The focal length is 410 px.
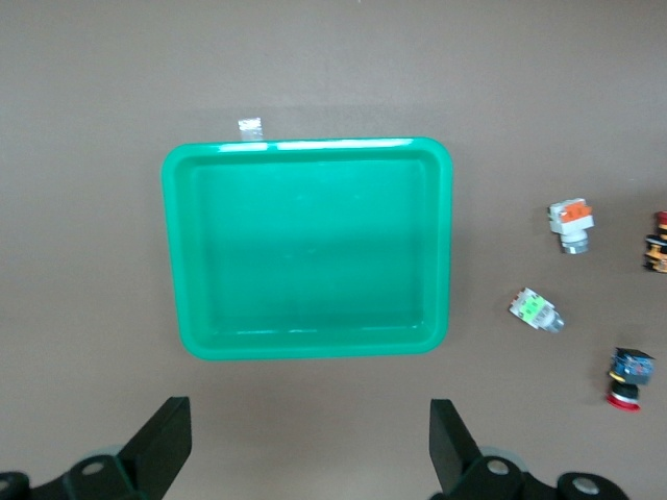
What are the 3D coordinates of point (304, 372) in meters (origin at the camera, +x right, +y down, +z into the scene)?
(-0.043, 0.159, 0.546)

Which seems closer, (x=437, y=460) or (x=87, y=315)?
(x=437, y=460)

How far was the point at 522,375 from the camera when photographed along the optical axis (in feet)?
1.81

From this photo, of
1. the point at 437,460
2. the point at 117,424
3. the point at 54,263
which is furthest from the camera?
the point at 117,424

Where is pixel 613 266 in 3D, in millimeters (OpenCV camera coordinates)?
(361, 15, 522)

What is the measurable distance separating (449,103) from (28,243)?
54.5 cm

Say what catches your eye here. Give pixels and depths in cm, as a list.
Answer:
- green tray (307,346): 51.2 cm

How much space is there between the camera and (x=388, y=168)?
0.49m

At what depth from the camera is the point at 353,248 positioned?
1.673ft

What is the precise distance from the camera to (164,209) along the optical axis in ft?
1.63

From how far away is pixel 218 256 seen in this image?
50.9 centimetres

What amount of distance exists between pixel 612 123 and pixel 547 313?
0.24m

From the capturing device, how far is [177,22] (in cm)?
45.1

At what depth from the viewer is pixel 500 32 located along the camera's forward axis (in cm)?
46.0

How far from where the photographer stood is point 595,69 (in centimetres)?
47.0

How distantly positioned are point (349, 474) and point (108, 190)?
1.656ft

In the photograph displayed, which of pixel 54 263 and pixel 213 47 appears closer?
pixel 213 47

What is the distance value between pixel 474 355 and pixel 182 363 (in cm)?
39.3
